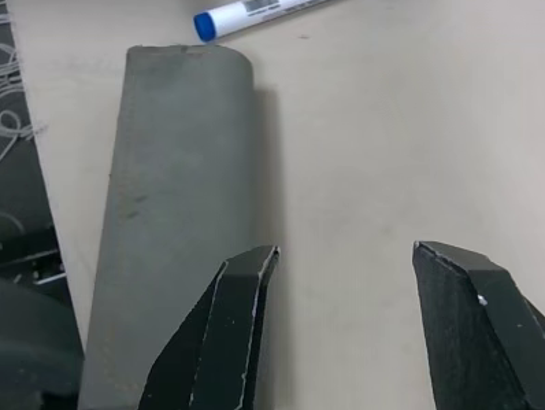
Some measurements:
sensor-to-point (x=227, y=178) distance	194mm
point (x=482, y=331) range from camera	70mm
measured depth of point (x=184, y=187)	191mm
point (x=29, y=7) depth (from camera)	266mm
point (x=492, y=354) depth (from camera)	67mm
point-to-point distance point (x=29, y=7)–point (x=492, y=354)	273mm
